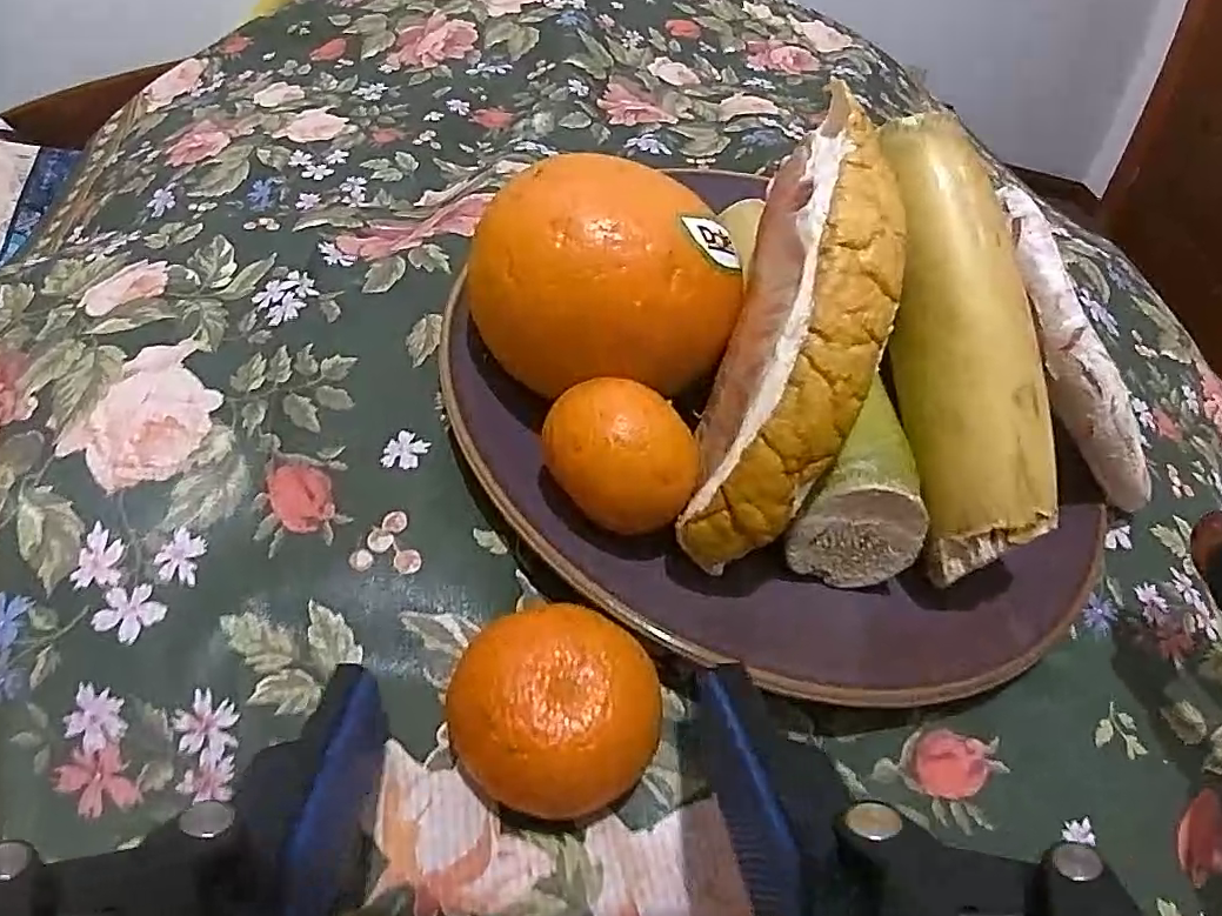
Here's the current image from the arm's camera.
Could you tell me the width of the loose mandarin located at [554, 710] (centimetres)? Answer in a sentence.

To grasp the loose mandarin located at [554, 710], the gripper must open about 3.6 centimetres.

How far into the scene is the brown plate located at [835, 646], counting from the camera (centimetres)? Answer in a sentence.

The distance from the camera to the brown plate located at [835, 646] is 13.9 centimetres.

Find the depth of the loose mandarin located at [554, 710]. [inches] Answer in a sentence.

Seen from the camera, the loose mandarin located at [554, 710] lies at a depth of 4.3 inches.

